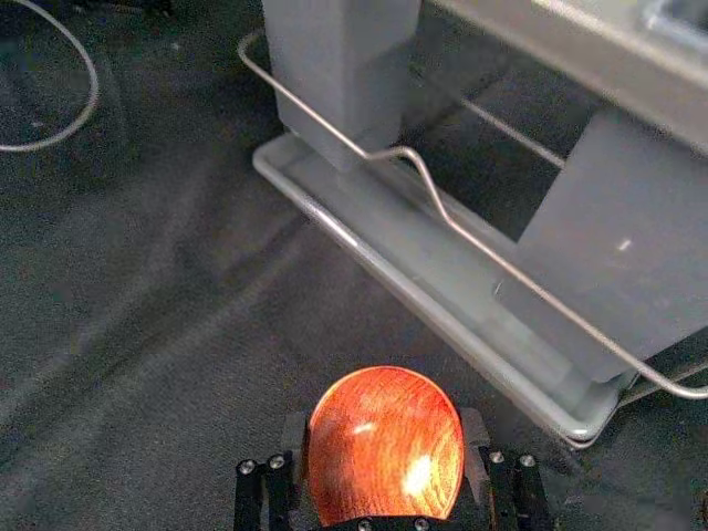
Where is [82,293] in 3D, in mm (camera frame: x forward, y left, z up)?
(229, 143, -14)

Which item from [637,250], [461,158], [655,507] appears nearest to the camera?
[637,250]

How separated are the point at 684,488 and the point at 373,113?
0.723 feet

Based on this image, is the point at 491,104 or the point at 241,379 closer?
the point at 241,379

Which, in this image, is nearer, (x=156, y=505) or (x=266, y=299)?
(x=156, y=505)

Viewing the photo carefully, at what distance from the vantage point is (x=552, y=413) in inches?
7.53

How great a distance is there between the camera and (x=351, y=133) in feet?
0.681

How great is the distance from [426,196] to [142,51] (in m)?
0.262

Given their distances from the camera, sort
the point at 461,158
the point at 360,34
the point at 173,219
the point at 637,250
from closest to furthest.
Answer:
the point at 637,250, the point at 360,34, the point at 173,219, the point at 461,158

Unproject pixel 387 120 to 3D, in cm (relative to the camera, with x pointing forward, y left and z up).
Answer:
(21.8, -1.7, 7.4)

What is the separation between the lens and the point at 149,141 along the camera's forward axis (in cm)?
29.1

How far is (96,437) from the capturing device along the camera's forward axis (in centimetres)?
19.2

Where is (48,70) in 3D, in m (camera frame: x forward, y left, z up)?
(0.324, 0.229, 0.148)

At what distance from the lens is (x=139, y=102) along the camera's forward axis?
12.28 inches

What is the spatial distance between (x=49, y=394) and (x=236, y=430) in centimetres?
9.0

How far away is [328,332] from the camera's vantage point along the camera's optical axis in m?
0.224

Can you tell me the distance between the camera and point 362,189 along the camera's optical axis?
0.265 metres

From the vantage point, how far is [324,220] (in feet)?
0.808

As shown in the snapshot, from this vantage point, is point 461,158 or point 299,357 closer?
point 299,357

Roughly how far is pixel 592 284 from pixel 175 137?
26.7 centimetres

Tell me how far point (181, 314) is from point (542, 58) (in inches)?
7.72

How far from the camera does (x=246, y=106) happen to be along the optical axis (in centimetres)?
31.4

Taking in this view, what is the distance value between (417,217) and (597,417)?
136 mm
